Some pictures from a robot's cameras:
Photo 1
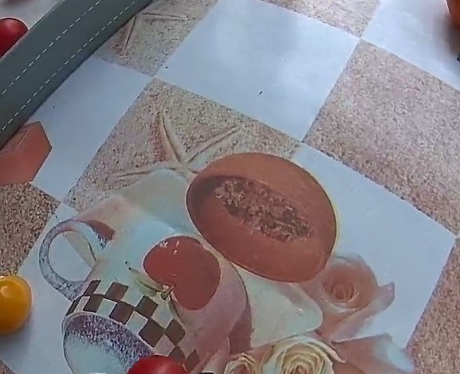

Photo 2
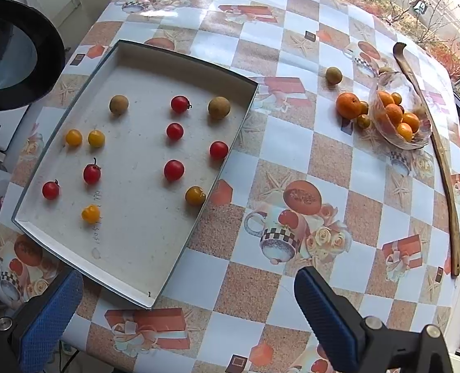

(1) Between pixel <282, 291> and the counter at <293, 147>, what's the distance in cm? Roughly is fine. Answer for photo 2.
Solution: 18 cm
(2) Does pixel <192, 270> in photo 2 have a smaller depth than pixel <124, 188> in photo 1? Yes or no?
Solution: No
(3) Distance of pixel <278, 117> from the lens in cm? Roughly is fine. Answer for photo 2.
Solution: 33 cm
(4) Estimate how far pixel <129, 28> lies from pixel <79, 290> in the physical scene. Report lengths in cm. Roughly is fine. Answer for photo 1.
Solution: 12 cm
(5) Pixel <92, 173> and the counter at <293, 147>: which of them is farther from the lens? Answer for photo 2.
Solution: The counter at <293, 147>
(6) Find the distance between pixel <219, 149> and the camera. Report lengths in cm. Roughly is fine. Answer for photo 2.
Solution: 29 cm
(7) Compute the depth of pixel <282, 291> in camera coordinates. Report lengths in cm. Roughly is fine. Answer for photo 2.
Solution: 28 cm
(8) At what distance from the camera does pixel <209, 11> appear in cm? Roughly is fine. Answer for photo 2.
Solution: 36 cm
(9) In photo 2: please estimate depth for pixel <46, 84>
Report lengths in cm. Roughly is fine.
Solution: 57 cm
